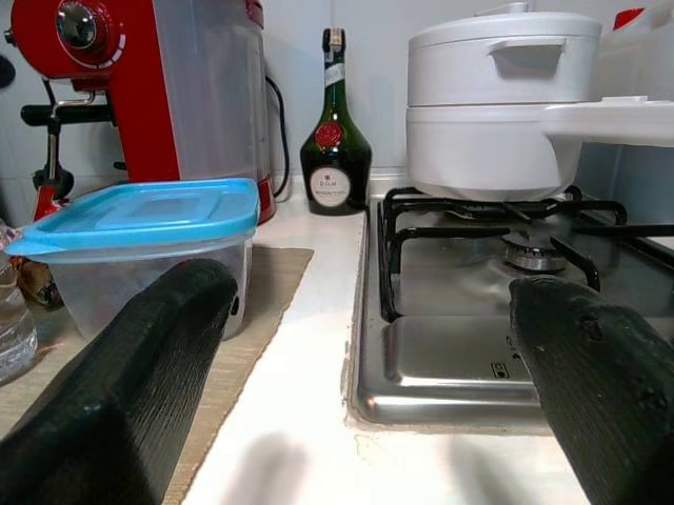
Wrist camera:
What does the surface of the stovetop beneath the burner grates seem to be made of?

Shiny metal, likely stainless steel

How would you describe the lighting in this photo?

The scene is brightly lit, with the pale countertop looking washed out in places.

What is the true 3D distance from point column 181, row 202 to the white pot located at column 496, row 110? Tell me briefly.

~295 mm

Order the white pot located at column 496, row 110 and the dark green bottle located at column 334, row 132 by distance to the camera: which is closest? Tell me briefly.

That would be the white pot.

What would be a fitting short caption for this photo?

Gripper facing a kitchen counter and stove

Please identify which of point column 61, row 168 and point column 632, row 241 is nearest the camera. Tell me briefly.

Point column 632, row 241 is in front.

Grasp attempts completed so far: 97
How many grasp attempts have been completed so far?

97 grasp attempts

